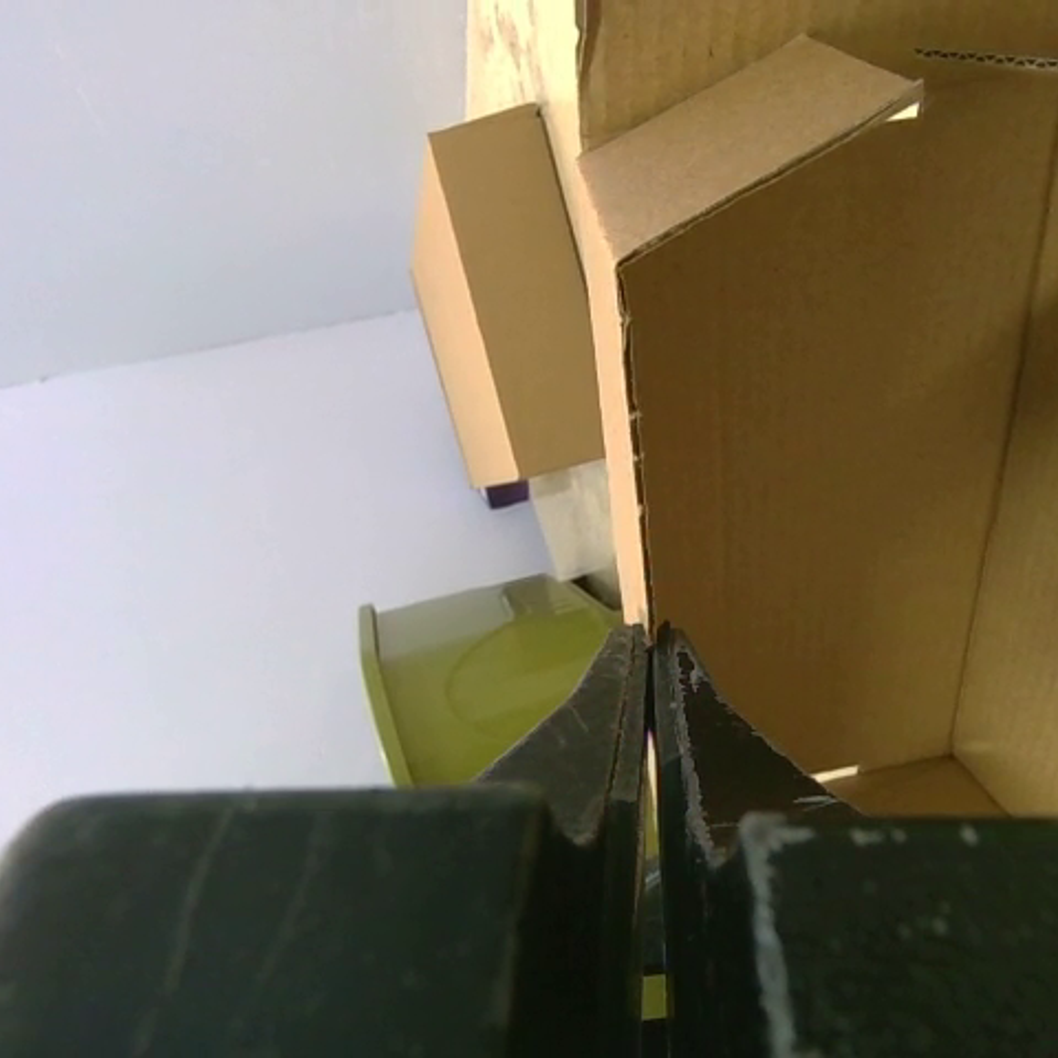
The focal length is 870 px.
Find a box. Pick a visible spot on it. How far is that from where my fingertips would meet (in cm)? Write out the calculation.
Where the fingertips would meet: pixel (653, 647), depth ≈ 14.9 cm
Box: pixel (499, 285), depth ≈ 44.5 cm
Ahead = object depth - fingertip depth = 44.5 - 14.9 = 29.6 cm
Right of the fingertips ≈ -8.2 cm
Down from the fingertips ≈ -15.0 cm
Straight-line distance = sqrt(ahead^2 + right^2 + down^2) = sqrt(29.6^2 + (-8.2)^2 + (-15.0)^2) = 34.2 cm
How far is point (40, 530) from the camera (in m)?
0.75
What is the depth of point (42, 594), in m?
0.74
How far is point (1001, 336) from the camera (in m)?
0.18
